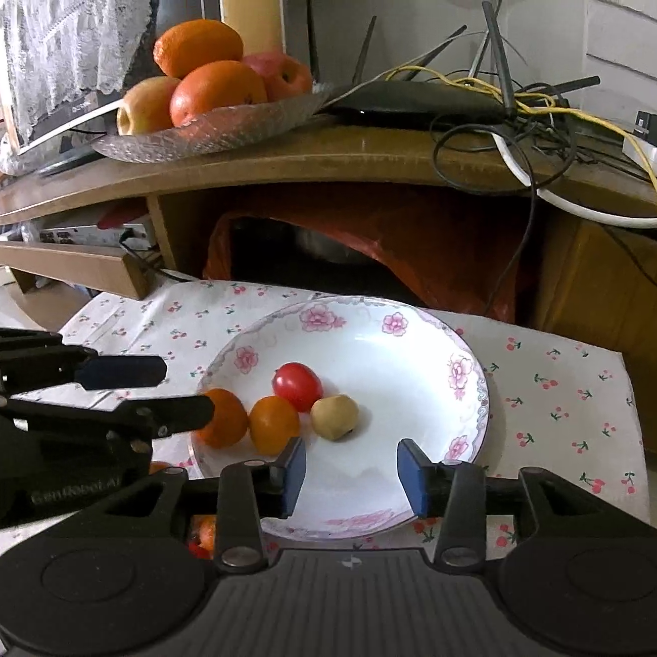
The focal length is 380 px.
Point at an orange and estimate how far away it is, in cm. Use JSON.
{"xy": [273, 418], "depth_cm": 21.1}
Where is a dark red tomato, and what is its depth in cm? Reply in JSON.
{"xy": [295, 382], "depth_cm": 23.2}
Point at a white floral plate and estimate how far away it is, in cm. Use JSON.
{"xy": [416, 382], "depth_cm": 25.0}
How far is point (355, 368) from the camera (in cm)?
26.6
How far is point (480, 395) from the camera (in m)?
0.209
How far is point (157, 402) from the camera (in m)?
0.144
